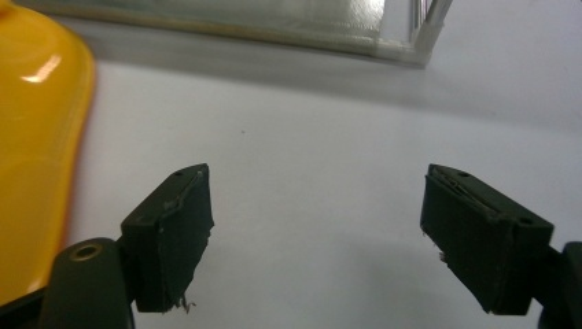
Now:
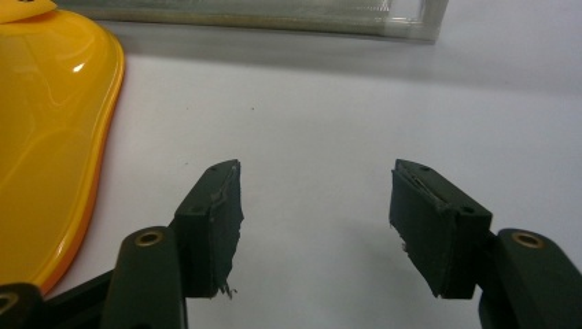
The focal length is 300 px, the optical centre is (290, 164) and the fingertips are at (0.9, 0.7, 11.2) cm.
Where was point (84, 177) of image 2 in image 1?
[54, 208]
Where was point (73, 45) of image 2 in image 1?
[34, 50]
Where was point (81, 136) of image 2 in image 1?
[47, 158]
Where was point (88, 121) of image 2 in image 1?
[55, 139]
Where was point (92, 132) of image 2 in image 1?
[58, 154]
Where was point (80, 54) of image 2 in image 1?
[43, 59]
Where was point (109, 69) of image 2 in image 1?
[76, 76]
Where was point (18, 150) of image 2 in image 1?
out of view
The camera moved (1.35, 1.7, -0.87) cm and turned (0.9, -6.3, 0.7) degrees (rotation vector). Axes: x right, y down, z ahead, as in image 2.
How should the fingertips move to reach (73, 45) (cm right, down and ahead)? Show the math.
Same point in image 1: (34, 50)
Lens distortion: small
Without the rotation = (34, 50) rotated by (-0.9, 6.3, -0.7) degrees = (86, 67)
Shift in y = 67 − 45 = 22 px
Pixels from centre = 67 − 164 = -97 px
Depth = (focal length × move down − pixels from centre × move ahead) ÷ shift = (300 × 1.7 − (-97) × (-0.87)) ÷ 22 = (510 − 84.39) ÷ 22 = 425.61 ÷ 22 = 19.3 cm
Right of the camera ≈ -14.1 cm
Down from the camera ≈ -7.8 cm
From the fingertips = (right, down, depth) − fingertips = (-14.1, -7.8, 19.3) − (0.9, 0.7, 11.2) = (-15.0, -8.5, 8.1) cm
Between the fingers? no
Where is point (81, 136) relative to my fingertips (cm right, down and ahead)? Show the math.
Same point in image 1: (47, 158)
Lens distortion: small
Without the rotation = (47, 158) rotated by (-0.9, 6.3, -0.7) degrees = (97, 166)
Shift in y = 166 − 136 = 30 px
Pixels from centre = 166 − 164 = 2 px
Depth = (focal length × move down − pixels from centre × move ahead) ÷ shift = (300 × 1.7 − 2 × (-0.87)) ÷ 30 = (510 − (-1.74)) ÷ 30 = 511.74 ÷ 30 = 17.1 cm
Right of the camera ≈ -12.1 cm
Down from the camera ≈ -1.6 cm
From the fingertips = (right, down, depth) − fingertips = (-12.1, -1.6, 17.1) − (0.9, 0.7, 11.2) = (-13.0, -2.3, 5.9) cm
Between the fingers? no
